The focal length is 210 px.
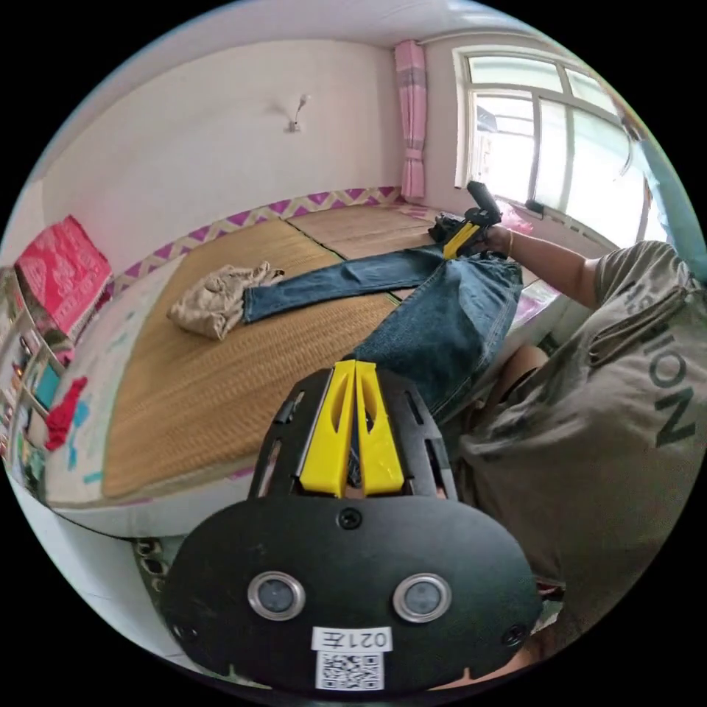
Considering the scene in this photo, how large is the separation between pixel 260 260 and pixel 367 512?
4.369 feet

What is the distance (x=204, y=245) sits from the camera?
1.710 meters

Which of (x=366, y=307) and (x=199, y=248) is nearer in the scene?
(x=366, y=307)

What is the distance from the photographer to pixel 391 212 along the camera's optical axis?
1.853 meters

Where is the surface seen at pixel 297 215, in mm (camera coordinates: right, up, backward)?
(-682, 1705, -2061)

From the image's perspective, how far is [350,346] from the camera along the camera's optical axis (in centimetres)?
56.3

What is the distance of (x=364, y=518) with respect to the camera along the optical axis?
47 mm

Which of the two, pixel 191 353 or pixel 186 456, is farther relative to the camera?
pixel 191 353

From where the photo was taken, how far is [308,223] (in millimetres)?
1659

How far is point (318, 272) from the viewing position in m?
0.860

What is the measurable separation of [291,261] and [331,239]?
387 millimetres

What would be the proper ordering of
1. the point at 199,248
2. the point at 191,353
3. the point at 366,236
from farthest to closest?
1. the point at 199,248
2. the point at 366,236
3. the point at 191,353

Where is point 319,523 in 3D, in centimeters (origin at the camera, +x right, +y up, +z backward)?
(-1.0, -4.4, -4.6)

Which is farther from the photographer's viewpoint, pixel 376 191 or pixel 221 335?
pixel 376 191

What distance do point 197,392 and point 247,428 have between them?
232mm

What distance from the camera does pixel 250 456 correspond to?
38.5 centimetres

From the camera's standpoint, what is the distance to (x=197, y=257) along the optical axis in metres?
1.443

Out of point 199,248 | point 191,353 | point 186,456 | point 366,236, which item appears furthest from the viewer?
point 199,248

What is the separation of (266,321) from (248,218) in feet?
6.875

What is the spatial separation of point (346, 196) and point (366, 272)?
85.31 inches

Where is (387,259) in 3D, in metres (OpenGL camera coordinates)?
(0.154, 0.491, -0.946)

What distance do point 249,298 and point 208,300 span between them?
204 millimetres

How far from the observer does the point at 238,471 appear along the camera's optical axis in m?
0.386
